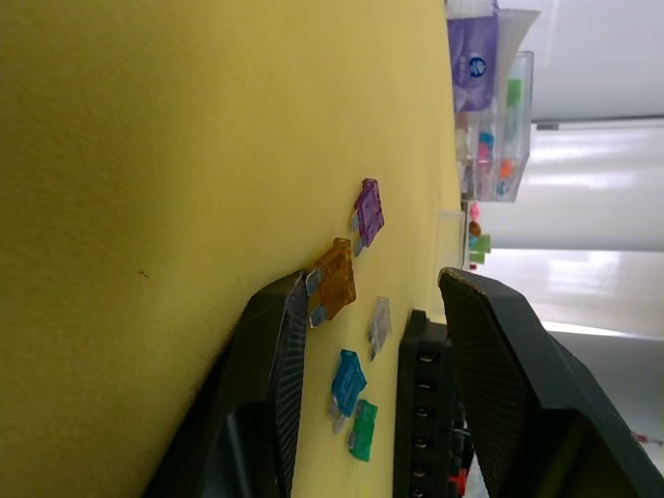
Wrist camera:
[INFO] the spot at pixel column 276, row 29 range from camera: 0.083 meters
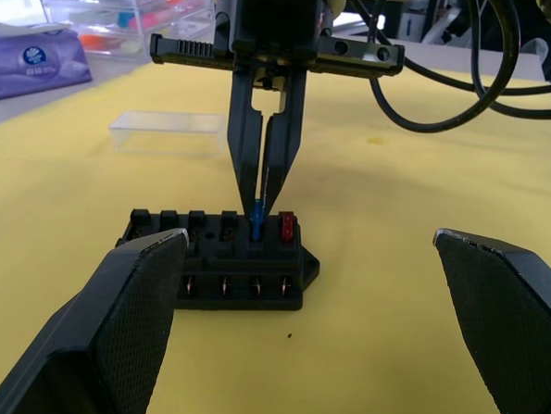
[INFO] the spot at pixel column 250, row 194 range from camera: 0.185 meters
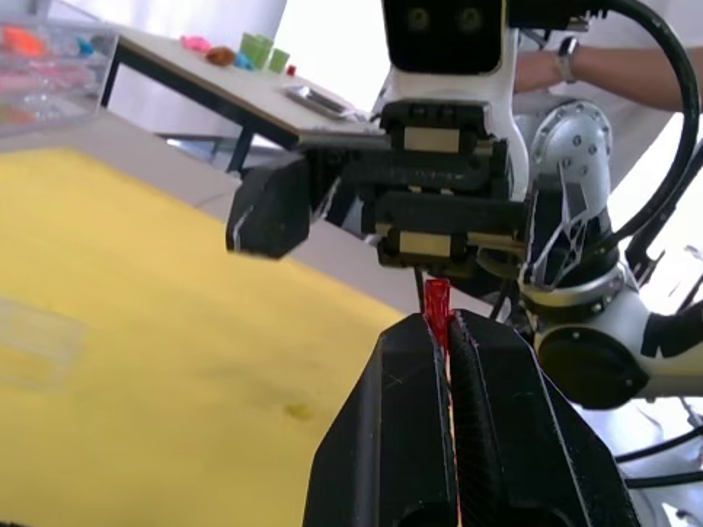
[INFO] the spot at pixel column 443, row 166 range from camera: 0.196 meters
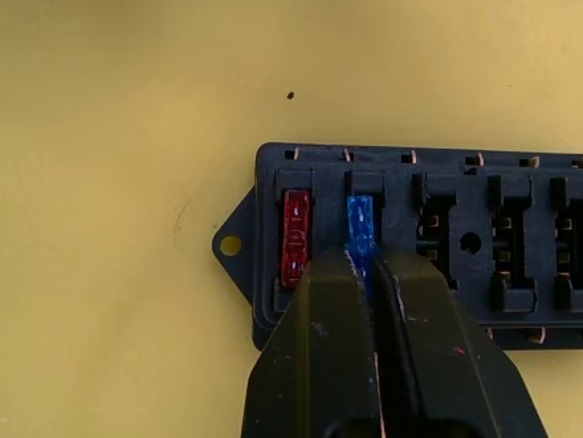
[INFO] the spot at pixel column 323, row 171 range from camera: 0.112 meters
